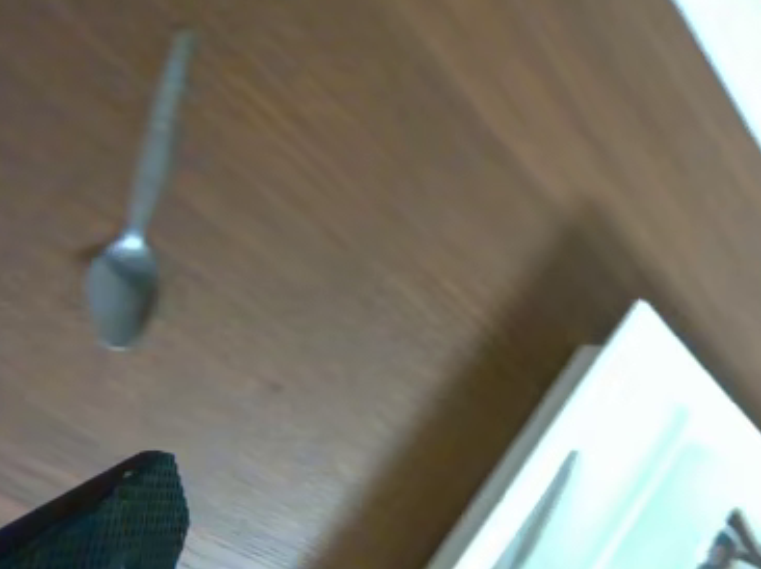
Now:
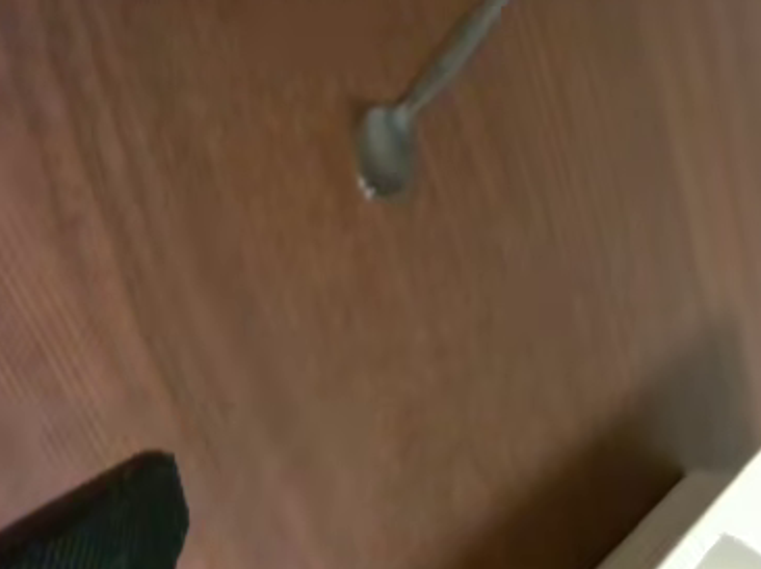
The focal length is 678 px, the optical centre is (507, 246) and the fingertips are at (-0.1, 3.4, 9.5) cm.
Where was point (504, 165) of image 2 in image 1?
[259, 215]
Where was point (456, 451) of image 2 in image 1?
[325, 443]
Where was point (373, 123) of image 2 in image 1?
[94, 276]
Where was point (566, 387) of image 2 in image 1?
[416, 349]
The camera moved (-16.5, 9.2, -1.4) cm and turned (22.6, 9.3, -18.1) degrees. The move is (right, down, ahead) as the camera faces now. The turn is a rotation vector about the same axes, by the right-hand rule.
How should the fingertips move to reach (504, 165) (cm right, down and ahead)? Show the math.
Match in image 1: (259, 215)
Lens distortion: small
Corrected for the turn = (259, 215) rotated by (-22.6, -9.3, 18.1) degrees = (93, 390)
Parallax in x = 93 − 504 = -411 px
Pixels from centre = 93 − 507 = -414 px
Depth = (focal length × move right − pixels from centre × move ahead) ÷ parallax = (678 × (-16.5) − (-414) × (-1.4)) ÷ (-411) = (-11187 − 579.6) ÷ (-411) = -11766.6 ÷ (-411) = 28.6 cm
Right of the camera = (x − centre x) × depth ÷ focal length = (504 − 507) × 28.6 ÷ 678 = -0.1 cm
Down from the camera = (y − centre y) × depth ÷ focal length = (165 − 246) × 28.6 ÷ 678 = -3.4 cm
Offset = (right, down, depth) − fingertips = (-0.1, -3.4, 28.6) − (-0.1, 3.4, 9.5) = (0.0, -6.8, 19.1) cm
If I closed now, would that point be between the fingertips? no
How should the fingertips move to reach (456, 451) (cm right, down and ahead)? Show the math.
Match in image 1: (325, 443)
Lens distortion: small
Corrected for the turn = (325, 443) rotated by (-22.6, -9.3, 18.1) degrees = (26, 701)
Parallax in x = 26 − 456 = -430 px
Pixels from centre = 26 − 507 = -481 px
Depth = (focal length × move right − pixels from centre × move ahead) ÷ parallax = (678 × (-16.5) − (-481) × (-1.4)) ÷ (-430) = (-11187 − 673.4) ÷ (-430) = -11860.4 ÷ (-430) = 27.6 cm
Right of the camera = (x − centre x) × depth ÷ focal length = (456 − 507) × 27.6 ÷ 678 = -2.1 cm
Down from the camera = (y − centre y) × depth ÷ focal length = (451 − 246) × 27.6 ÷ 678 = 8.3 cm
Offset = (right, down, depth) − fingertips = (-2.1, 8.3, 27.6) − (-0.1, 3.4, 9.5) = (-2.0, 4.9, 18.1) cm
If I closed now, would that point be between the fingertips? no
